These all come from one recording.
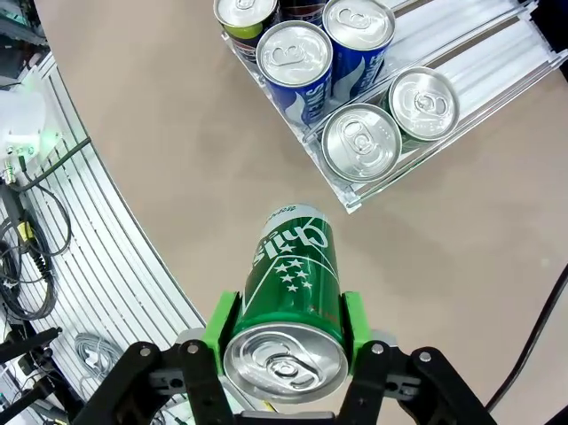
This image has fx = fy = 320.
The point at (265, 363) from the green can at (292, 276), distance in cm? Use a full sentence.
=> The distance of the point at (265, 363) from the green can at (292, 276) is about 3.7 cm.
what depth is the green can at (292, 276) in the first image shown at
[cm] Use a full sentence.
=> The green can at (292, 276) in the first image shown lies at roughly 12.7 cm from the camera.
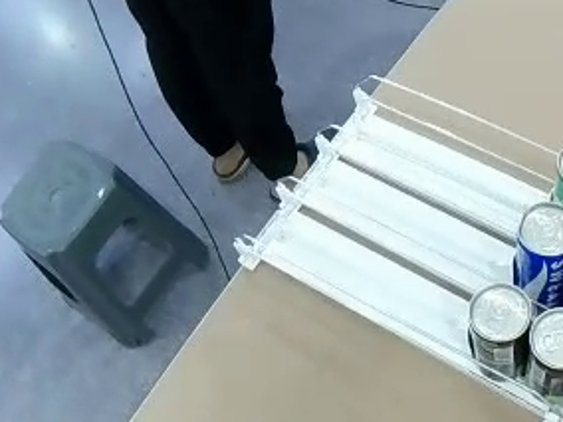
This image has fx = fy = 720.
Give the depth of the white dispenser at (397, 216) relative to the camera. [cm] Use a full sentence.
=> The estimated depth of the white dispenser at (397, 216) from the camera is 75.0 cm.
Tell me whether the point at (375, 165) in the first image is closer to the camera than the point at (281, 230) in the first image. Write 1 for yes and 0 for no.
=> 0
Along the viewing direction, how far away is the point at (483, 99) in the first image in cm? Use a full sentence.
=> The distance from the camera to the point at (483, 99) in the first image is 30.2 cm.
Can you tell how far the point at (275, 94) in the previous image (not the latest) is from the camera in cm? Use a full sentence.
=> The depth of the point at (275, 94) in the previous image (not the latest) is 24.1 cm.
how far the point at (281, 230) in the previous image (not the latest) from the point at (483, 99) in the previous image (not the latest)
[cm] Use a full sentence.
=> The distance separating the point at (281, 230) in the previous image (not the latest) and the point at (483, 99) in the previous image (not the latest) is roughly 30.8 cm.
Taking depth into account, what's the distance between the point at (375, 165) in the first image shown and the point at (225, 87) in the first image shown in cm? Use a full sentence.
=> The segment joining the point at (375, 165) in the first image shown and the point at (225, 87) in the first image shown has a length of 22.7 cm.
